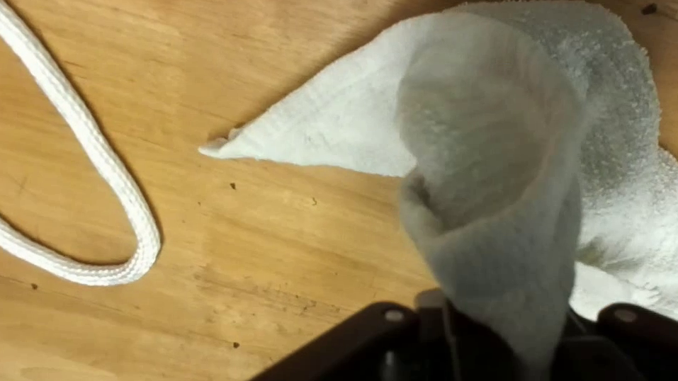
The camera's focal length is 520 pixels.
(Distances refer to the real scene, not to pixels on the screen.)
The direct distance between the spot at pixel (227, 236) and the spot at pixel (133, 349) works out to 15.4 centimetres.
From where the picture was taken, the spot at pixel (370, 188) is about 29.9 centimetres away.
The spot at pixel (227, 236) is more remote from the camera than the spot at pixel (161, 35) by 6.5 centimetres.
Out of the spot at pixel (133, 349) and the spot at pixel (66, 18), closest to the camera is the spot at pixel (66, 18).
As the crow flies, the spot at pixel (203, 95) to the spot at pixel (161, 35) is 3.5 centimetres.
